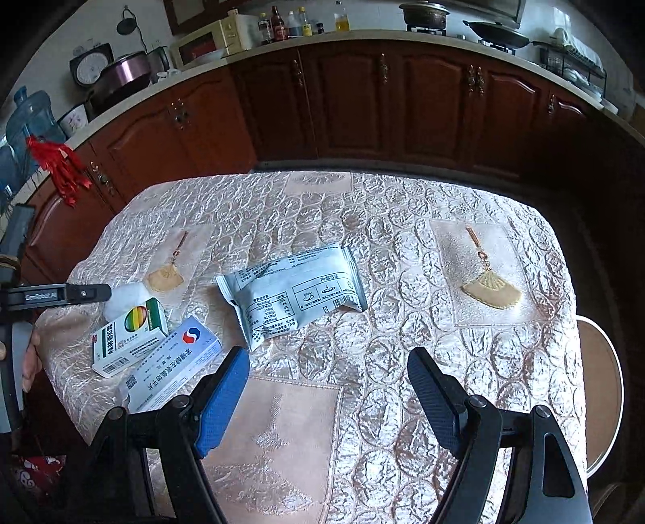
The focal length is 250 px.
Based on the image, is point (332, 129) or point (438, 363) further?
point (332, 129)

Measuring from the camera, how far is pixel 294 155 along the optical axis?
3.940 feet

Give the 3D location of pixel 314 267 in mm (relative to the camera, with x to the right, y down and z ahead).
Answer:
(-7, -14, 204)

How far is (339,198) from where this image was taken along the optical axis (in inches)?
11.47

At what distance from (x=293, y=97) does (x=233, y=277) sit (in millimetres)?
1109

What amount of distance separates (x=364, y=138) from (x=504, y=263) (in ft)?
3.556

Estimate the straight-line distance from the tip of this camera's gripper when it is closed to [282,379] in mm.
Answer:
66

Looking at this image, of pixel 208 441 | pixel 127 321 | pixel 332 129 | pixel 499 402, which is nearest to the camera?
pixel 208 441

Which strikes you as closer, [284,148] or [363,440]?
[363,440]

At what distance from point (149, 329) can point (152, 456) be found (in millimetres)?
123

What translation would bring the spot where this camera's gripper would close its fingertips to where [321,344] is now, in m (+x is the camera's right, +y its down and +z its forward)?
(-0.003, 0.010, 0.060)

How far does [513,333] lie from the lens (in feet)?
0.536

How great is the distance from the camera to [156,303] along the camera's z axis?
0.212 m

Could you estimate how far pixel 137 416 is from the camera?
0.059 m

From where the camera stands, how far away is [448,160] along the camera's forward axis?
1015 millimetres

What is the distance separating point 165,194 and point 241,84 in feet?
3.046

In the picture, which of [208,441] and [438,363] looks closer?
[208,441]

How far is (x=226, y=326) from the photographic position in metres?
0.208

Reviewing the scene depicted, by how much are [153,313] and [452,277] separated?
0.949 feet

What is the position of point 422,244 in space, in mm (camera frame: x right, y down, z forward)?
(101, -40, 235)

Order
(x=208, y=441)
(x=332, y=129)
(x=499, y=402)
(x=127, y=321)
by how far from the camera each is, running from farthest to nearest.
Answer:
(x=332, y=129) > (x=127, y=321) > (x=499, y=402) > (x=208, y=441)

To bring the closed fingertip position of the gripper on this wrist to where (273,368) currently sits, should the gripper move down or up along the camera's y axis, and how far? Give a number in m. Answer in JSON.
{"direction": "down", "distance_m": 0.028}

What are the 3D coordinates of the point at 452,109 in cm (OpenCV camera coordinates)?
(57.1, -76.9, 77.6)

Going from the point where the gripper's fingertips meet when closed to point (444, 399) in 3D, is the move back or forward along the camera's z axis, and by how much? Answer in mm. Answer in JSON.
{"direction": "back", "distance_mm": 59}

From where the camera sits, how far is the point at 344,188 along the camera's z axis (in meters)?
0.301

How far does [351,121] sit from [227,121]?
0.581 meters

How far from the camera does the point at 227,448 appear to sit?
0.148 metres
